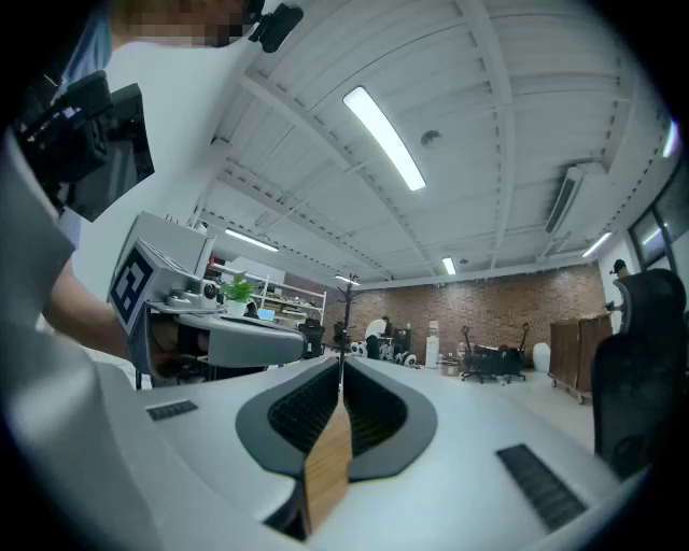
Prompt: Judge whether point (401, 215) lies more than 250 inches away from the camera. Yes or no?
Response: no

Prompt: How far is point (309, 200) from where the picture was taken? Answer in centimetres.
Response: Point (309, 200) lies at roughly 242 centimetres from the camera.

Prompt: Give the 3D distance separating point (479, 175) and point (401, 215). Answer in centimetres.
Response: The distance from point (479, 175) to point (401, 215) is 131 centimetres.

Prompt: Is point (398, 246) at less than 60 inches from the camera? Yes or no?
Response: no

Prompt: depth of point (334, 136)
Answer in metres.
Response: Point (334, 136) sits 1.40 metres from the camera.

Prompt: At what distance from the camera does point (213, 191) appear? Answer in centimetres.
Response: The range from the camera to point (213, 191) is 216 centimetres.

